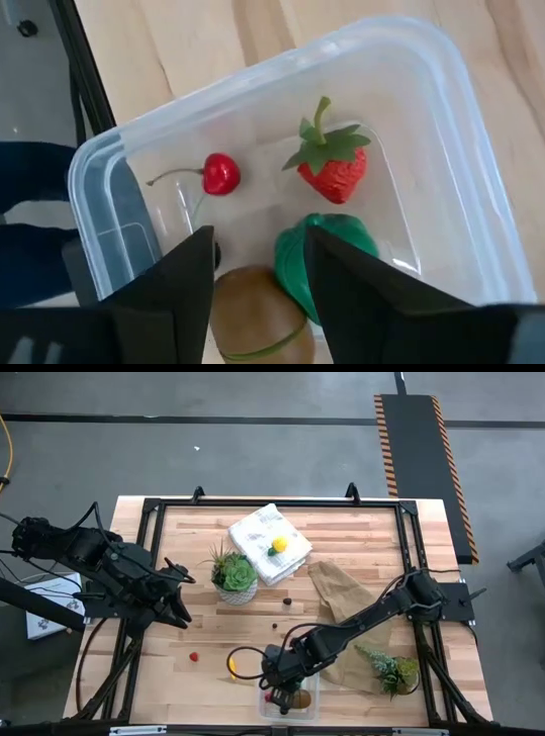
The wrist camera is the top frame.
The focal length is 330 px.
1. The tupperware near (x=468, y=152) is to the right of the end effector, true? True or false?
True
